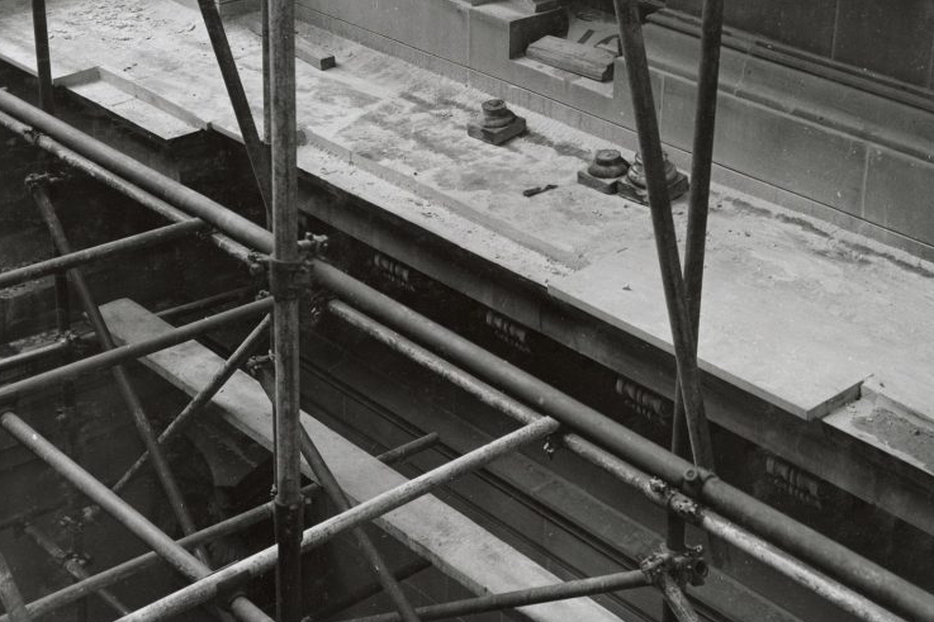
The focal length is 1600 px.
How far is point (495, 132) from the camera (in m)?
9.008
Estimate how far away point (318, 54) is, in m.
10.242
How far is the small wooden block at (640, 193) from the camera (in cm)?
826.6
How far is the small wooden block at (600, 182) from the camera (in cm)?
835.9
